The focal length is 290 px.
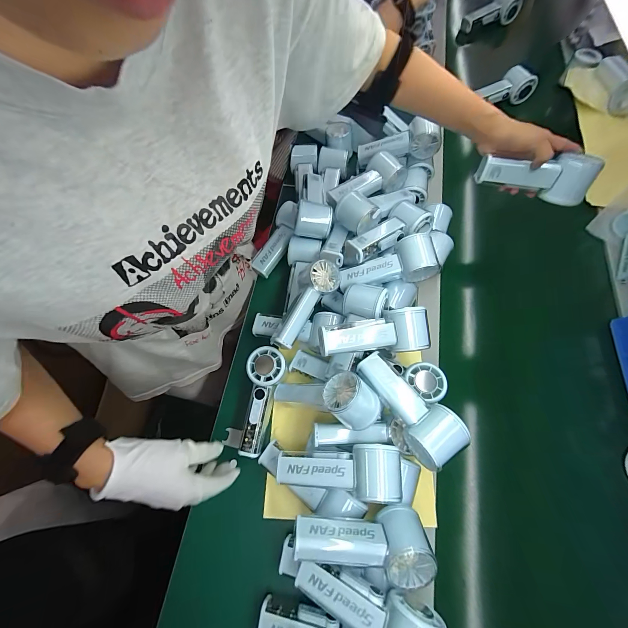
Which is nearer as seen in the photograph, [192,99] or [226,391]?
[192,99]

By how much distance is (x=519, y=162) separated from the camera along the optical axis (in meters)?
0.407

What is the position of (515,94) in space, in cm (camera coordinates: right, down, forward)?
(46.3, -50.4, 66.4)

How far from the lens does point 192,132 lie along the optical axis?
0.198 meters

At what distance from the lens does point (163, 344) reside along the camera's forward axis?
1.363ft

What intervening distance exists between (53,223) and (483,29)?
3.710 ft

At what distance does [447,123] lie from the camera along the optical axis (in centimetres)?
42.2

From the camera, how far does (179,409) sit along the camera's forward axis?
1031 mm

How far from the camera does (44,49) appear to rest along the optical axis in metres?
0.131

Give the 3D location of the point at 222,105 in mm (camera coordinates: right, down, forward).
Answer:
(-63, -142, 197)

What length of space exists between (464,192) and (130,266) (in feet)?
5.324

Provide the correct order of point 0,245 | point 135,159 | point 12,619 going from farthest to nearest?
point 12,619
point 135,159
point 0,245

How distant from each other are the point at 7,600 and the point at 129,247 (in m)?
0.548

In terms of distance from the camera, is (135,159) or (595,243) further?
(595,243)

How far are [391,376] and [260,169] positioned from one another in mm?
291

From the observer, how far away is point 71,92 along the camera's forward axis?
0.138 metres

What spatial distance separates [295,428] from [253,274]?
29.5 centimetres

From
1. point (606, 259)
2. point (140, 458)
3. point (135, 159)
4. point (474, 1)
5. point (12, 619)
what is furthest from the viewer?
point (474, 1)

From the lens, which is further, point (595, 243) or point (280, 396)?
point (595, 243)

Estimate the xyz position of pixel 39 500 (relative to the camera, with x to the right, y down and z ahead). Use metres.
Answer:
(-0.694, 0.471, 0.731)

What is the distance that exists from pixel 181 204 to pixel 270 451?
343mm

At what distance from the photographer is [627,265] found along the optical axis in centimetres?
49.7

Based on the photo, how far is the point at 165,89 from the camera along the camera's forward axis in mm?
180
